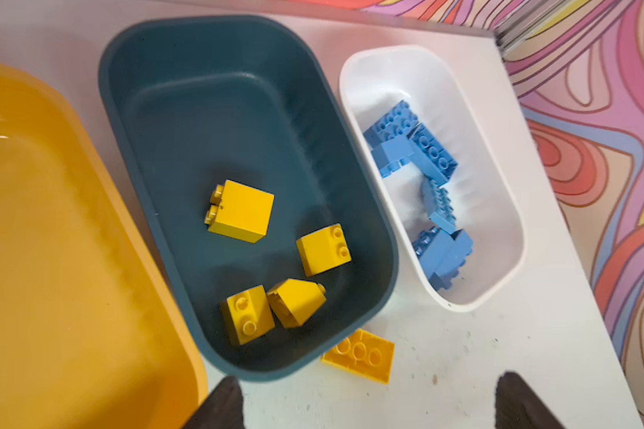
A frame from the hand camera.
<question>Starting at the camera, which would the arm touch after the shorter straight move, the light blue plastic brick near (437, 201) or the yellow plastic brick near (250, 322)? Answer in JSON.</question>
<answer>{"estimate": "the yellow plastic brick"}</answer>
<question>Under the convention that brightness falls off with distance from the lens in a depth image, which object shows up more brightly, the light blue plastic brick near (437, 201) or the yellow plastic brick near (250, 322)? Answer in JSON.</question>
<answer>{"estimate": "the yellow plastic brick"}</answer>
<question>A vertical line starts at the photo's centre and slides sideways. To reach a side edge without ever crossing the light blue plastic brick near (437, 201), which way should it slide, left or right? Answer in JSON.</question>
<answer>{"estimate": "left"}</answer>
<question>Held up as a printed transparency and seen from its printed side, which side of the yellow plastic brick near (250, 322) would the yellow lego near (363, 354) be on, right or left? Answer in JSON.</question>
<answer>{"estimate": "right"}</answer>
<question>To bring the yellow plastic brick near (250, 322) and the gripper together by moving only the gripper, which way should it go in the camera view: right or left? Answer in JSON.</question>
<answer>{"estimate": "left"}</answer>
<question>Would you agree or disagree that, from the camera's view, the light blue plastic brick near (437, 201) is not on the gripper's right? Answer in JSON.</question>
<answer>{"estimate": "disagree"}</answer>
